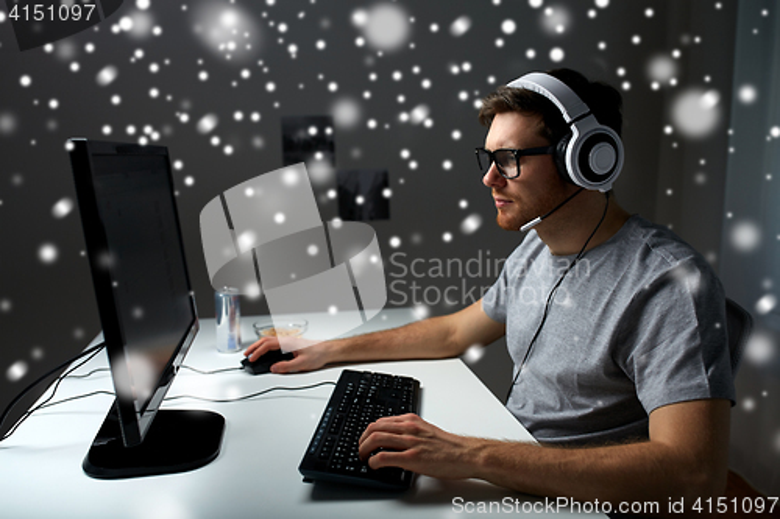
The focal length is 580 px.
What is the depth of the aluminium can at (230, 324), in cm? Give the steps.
Edges: (226, 286), (229, 353)
Real size ≈ 15.8 cm
Apparent size = √((229 - 226)² + (353 - 286)²) = 67 px
Distance from the camera = focal length · real size / apparent size = 580 · 15.8 / 67 = 136.8 cm
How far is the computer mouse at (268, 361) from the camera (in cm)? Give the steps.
Edges: (242, 368), (293, 353)
Real size ≈ 11.4 cm
Apparent size = √((293 - 242)² + (368 - 353)²) = 53 px
Distance from the camera = focal length · real size / apparent size = 580 · 11.4 / 53 = 124.8 cm
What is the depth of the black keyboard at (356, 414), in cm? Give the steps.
Edges: (358, 370), (358, 487)
Real size ≈ 18.4 cm
Apparent size = 487 - 370 = 117 px
Distance from the camera = focal length · real size / apparent size = 580 · 18.4 / 117 = 91.2 cm
